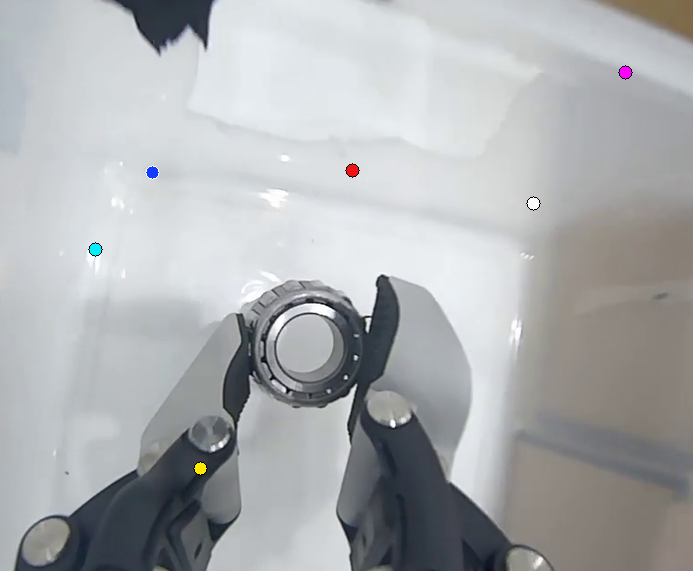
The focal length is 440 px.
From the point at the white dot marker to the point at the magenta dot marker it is 74mm.
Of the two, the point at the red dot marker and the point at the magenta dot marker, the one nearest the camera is the point at the magenta dot marker.
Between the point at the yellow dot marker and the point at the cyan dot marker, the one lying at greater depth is the point at the cyan dot marker.
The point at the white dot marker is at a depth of 160mm.
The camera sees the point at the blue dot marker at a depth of 149mm.
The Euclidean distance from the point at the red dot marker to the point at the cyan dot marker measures 94mm.
